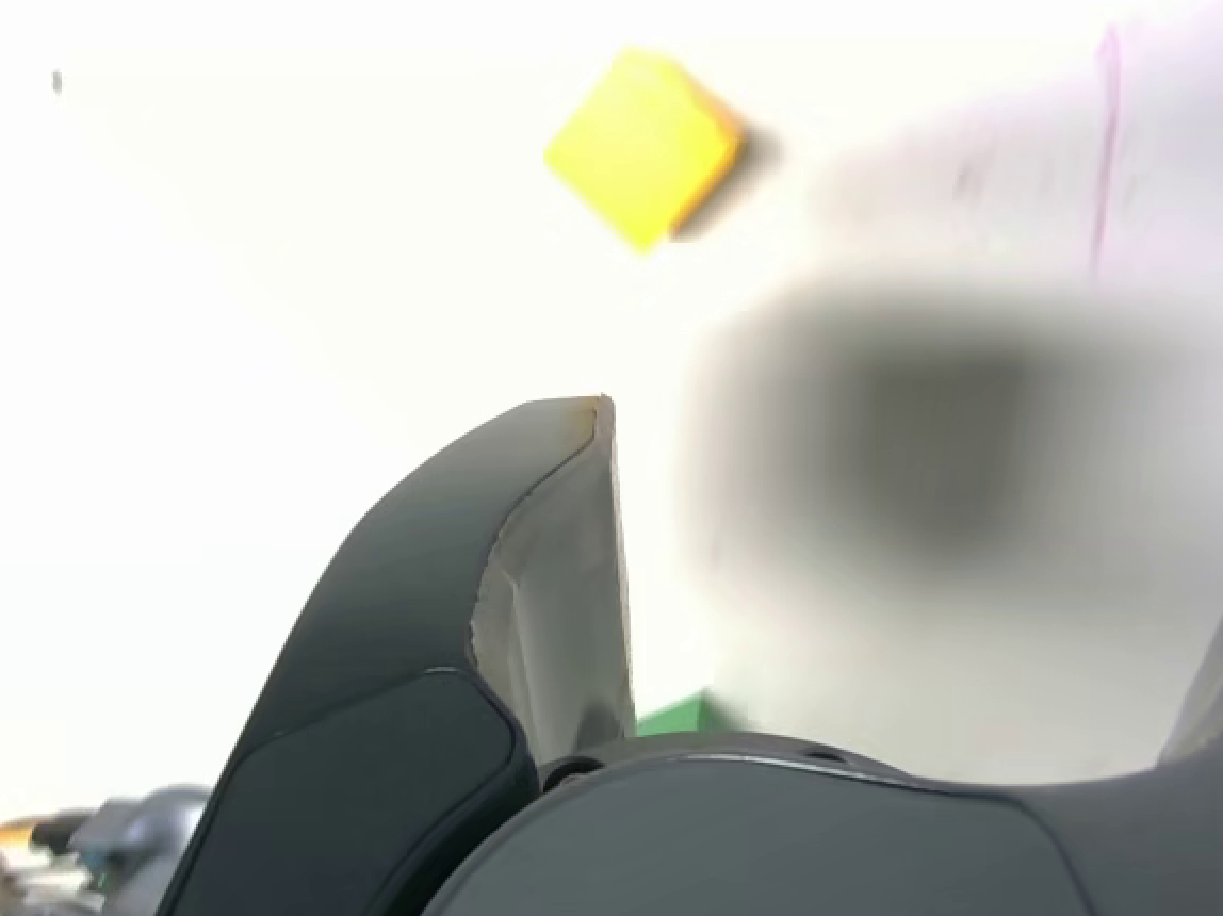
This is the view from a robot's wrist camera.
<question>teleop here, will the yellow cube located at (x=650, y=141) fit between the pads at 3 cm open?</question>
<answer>No.</answer>
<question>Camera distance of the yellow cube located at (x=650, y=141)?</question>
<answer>Roughly 23.3 cm.</answer>
